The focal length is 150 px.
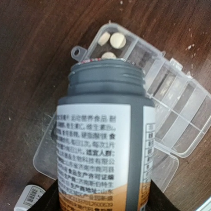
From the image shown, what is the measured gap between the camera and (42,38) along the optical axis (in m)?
0.110

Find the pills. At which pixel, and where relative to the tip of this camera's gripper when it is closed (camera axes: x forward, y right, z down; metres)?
(117, 40), offset (0.017, 0.011, -0.107)

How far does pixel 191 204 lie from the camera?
17.6 cm

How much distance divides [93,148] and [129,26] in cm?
10.2

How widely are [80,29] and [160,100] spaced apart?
9.2 cm

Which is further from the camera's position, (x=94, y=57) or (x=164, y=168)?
(x=164, y=168)

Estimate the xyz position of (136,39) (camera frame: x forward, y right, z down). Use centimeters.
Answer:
(11.2, 2.5, -5.4)

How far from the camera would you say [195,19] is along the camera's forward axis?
0.108 meters

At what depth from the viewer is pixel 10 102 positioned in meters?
0.123

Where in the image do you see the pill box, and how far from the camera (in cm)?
(202,103), 12.9 cm

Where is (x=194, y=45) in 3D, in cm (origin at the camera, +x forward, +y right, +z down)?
(11.5, 8.4, -5.7)

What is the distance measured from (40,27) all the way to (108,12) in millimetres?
59

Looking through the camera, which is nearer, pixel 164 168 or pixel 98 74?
pixel 98 74

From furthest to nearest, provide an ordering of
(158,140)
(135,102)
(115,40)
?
(158,140), (115,40), (135,102)

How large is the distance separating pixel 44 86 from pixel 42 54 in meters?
0.027

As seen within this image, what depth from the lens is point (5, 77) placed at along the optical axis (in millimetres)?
117

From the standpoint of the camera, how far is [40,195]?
5.50 inches

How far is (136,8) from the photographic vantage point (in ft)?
0.348

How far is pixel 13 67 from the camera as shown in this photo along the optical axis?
115mm
